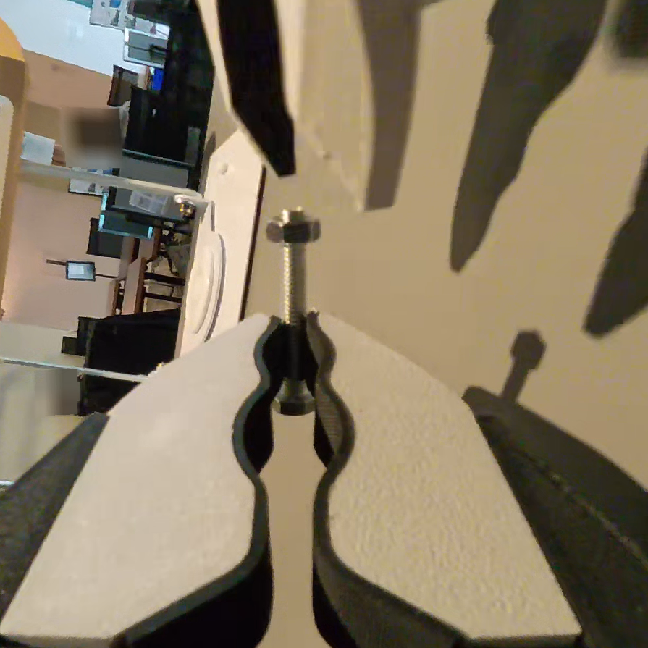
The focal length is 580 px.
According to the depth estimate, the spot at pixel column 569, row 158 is 14 cm from the camera.
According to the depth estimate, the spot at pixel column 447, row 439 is 9 cm from the camera.
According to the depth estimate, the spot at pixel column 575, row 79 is 15 cm from the camera.
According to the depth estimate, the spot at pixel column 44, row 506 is 7 cm from the camera.
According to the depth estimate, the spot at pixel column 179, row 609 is 6 cm from the camera.
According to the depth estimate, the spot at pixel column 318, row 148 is 10 cm from the camera.
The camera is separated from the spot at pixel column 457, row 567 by 7 cm.
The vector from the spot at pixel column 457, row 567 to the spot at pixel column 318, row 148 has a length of 7 cm.
